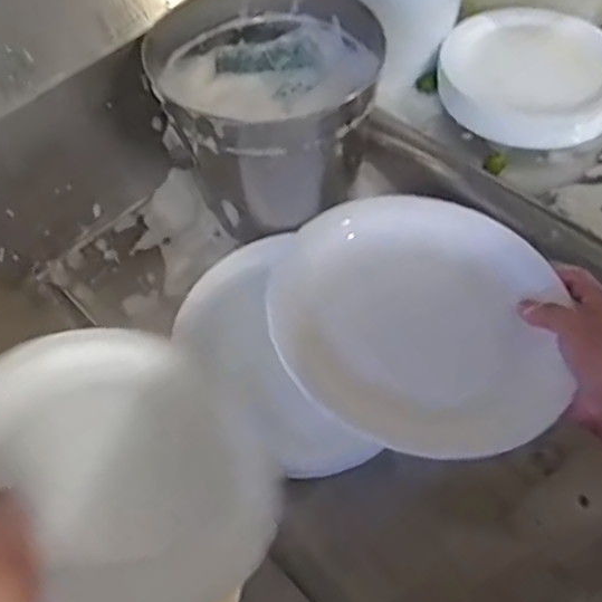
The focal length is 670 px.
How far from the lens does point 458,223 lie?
0.556 metres

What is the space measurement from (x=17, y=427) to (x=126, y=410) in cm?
7.8

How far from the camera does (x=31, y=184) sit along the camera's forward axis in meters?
0.614

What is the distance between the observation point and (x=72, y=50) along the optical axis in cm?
58.3

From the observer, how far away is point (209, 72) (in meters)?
0.642

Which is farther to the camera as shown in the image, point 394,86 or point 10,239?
point 394,86

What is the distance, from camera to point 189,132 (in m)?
0.578

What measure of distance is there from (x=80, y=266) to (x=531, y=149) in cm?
48.0

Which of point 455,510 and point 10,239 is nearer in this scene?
point 455,510

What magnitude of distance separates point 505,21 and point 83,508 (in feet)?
2.119

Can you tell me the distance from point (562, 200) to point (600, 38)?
0.183 meters

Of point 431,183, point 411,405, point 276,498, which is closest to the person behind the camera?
point 411,405

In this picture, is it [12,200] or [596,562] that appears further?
[12,200]

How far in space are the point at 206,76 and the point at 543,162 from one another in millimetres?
353

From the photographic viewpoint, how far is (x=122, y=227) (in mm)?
720

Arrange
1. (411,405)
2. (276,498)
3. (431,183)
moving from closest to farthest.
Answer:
(411,405) → (276,498) → (431,183)

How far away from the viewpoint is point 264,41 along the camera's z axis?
0.663m

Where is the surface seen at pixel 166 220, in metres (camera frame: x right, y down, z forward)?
(-0.145, -0.087, 0.718)

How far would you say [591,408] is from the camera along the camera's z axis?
0.458 m

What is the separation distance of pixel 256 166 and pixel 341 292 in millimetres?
163

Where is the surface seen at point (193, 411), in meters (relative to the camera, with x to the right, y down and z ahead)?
(-0.083, 0.085, 0.524)

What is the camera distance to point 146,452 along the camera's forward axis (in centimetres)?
49.9

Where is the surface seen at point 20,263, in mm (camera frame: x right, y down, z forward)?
(-280, -38, 661)
